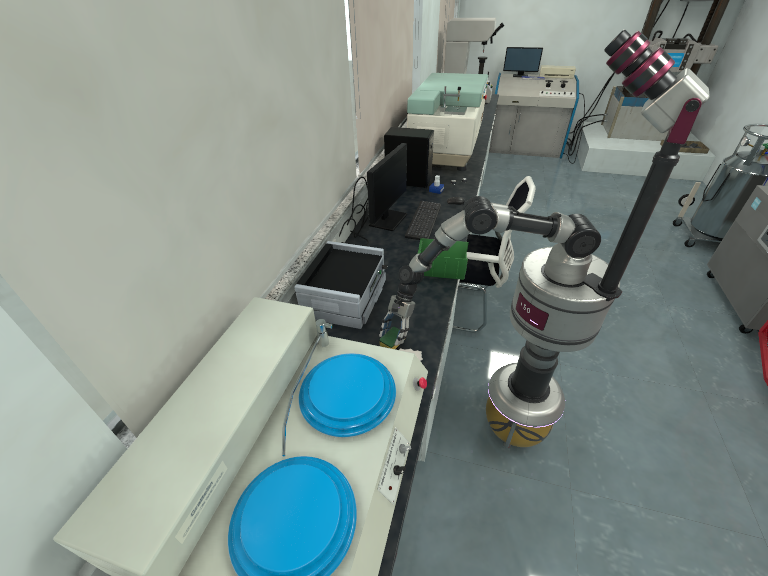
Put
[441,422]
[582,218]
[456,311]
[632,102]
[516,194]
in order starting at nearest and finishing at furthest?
[582,218] < [441,422] < [516,194] < [456,311] < [632,102]

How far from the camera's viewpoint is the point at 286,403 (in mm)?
1100

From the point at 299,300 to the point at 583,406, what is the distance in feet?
5.77

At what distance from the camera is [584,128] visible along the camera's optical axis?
5172mm

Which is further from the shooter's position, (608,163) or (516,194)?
(608,163)

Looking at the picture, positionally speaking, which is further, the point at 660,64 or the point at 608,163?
the point at 608,163

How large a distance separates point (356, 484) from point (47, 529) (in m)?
0.64

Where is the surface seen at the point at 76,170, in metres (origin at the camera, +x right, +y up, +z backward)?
(-0.616, 0.235, -0.764)

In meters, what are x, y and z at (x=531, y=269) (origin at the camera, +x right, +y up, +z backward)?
(0.555, 0.070, -1.434)

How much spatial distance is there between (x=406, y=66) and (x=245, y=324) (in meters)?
2.73

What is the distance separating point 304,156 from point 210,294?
768 millimetres

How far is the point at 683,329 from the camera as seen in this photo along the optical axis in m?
2.67

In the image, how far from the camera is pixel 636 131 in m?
4.73

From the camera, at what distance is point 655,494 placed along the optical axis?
72.52 inches

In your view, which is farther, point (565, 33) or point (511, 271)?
point (565, 33)

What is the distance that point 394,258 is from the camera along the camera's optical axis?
2.00 m

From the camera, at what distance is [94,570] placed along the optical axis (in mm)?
875

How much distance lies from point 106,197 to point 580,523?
2.18m

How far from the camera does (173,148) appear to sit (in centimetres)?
98.1

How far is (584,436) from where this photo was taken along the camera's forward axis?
2.08 meters

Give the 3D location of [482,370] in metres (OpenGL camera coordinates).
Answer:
(0.630, -0.527, -2.438)

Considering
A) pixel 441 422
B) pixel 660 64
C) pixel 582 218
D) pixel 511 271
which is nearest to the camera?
pixel 660 64

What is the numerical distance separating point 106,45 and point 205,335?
0.78 metres
